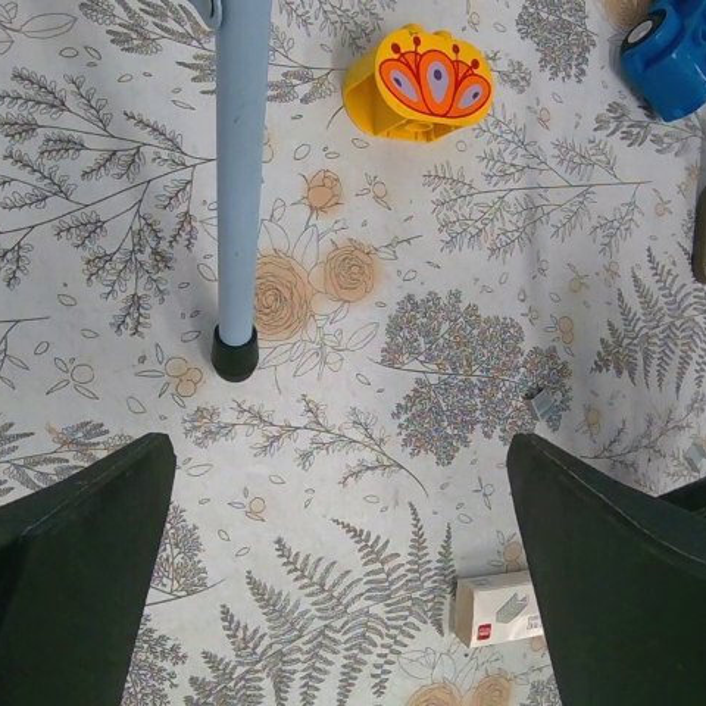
Q: would 9.6 cm of forward travel leave the gripper short of the yellow toy at <416, 91>
[A] No [B] Yes
A: B
Q: Looking at the image, how far left or right of the fingertips is the yellow toy at <416, 91>?
[A] 3.0 cm right [B] 3.0 cm left
A: A
